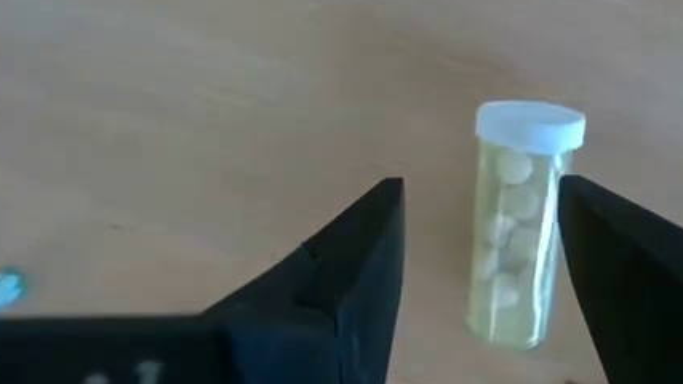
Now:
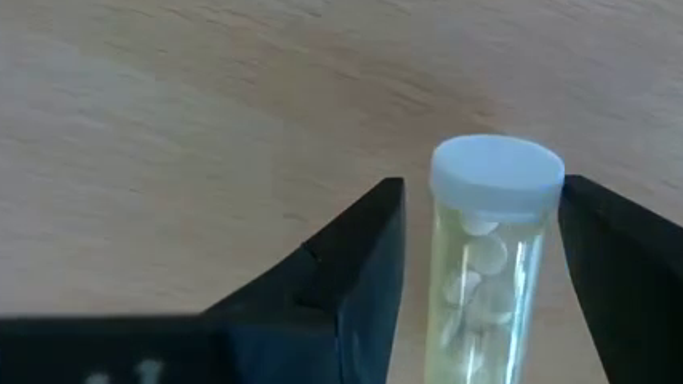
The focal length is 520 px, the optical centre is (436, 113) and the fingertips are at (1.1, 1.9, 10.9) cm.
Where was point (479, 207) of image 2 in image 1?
[516, 155]
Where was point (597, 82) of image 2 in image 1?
[609, 58]
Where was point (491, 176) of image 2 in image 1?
[524, 126]
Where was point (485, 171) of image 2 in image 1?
[519, 125]
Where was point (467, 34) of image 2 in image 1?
[502, 18]
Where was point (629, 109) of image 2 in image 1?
[636, 81]
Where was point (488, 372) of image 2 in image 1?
[521, 307]
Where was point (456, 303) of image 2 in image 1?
[494, 244]
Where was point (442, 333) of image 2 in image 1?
[484, 269]
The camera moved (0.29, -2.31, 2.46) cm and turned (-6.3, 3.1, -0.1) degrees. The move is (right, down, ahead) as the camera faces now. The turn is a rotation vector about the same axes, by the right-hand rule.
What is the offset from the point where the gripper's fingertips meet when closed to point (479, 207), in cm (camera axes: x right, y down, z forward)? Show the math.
Match in image 1: (516, 155)
Lens distortion: small
Corrected for the turn = (516, 155) rotated by (6.3, -3.1, 0.1) degrees = (487, 98)
Shift in y = 98 − 207 = -109 px
Pixels from centre = 98 − 113 = -15 px
Depth = (focal length × move down − pixels from centre × move ahead) ÷ shift = (520 × (-2.31) − (-15) × 2.46) ÷ (-109) = (-1201.2 − (-36.9)) ÷ (-109) = -1164.3 ÷ (-109) = 10.7 cm
Right of the camera = (x − centre x) × depth ÷ focal length = (479 − 436) × 10.7 ÷ 520 = 0.9 cm
Down from the camera = (y − centre y) × depth ÷ focal length = (207 − 113) × 10.7 ÷ 520 = 1.9 cm
Offset = (right, down, depth) − fingertips = (0.9, 1.9, 10.7) − (1.1, 1.9, 10.9) = (-0.2, 0.0, -0.2) cm
Between the fingers? yes
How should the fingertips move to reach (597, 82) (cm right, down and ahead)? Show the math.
Match in image 1: (609, 58)
Lens distortion: small
Corrected for the turn = (609, 58) rotated by (6.3, -3.1, 0.1) degrees = (581, 1)
Shift in y = 1 − 82 = -81 px
Pixels from centre = 1 − 113 = -112 px
Depth = (focal length × move down − pixels from centre × move ahead) ÷ shift = (520 × (-2.31) − (-112) × 2.46) ÷ (-81) = (-1201.2 − (-275.52)) ÷ (-81) = -925.68 ÷ (-81) = 11.4 cm
Right of the camera = (x − centre x) × depth ÷ focal length = (597 − 436) × 11.4 ÷ 520 = 3.5 cm
Down from the camera = (y − centre y) × depth ÷ focal length = (82 − 113) × 11.4 ÷ 520 = -0.7 cm
Offset = (right, down, depth) − fingertips = (3.5, -0.7, 11.4) − (1.1, 1.9, 10.9) = (2.4, -2.6, 0.5) cm
Between the fingers? no
